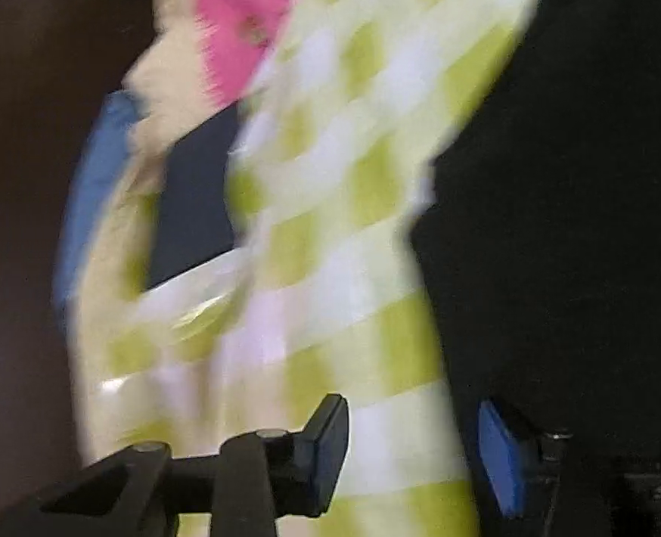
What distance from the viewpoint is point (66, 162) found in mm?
944

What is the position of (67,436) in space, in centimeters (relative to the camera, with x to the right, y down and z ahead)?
(-40.1, 24.7, 75.5)

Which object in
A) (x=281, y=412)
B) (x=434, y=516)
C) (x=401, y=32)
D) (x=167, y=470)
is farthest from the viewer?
(x=281, y=412)

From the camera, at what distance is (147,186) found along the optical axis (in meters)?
0.707

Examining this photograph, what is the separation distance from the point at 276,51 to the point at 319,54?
10.2cm

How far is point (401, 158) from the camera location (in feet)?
1.126

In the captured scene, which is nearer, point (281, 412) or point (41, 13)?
point (281, 412)

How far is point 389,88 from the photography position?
0.369 metres

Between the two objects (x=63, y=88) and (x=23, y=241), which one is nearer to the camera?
(x=23, y=241)

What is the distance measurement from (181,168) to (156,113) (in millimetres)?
145

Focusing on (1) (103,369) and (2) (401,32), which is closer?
(2) (401,32)

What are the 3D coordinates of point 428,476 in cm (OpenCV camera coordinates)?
(5.2, 11.5, 29.4)

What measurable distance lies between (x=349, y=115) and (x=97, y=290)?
15.48 inches

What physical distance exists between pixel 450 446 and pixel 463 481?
0.065ft

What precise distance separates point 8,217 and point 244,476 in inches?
38.29

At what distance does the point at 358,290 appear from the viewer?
1.208 ft

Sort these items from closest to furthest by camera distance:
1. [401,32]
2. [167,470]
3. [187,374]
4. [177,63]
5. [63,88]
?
[167,470]
[401,32]
[187,374]
[177,63]
[63,88]

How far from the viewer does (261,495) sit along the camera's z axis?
73 mm

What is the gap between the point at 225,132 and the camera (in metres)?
0.681

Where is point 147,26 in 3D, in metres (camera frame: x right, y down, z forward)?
(-0.423, -0.536, 1.137)

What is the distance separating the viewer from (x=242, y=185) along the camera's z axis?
1.851ft

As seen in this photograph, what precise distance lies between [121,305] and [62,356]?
27.1cm

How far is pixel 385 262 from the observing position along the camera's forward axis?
348 mm
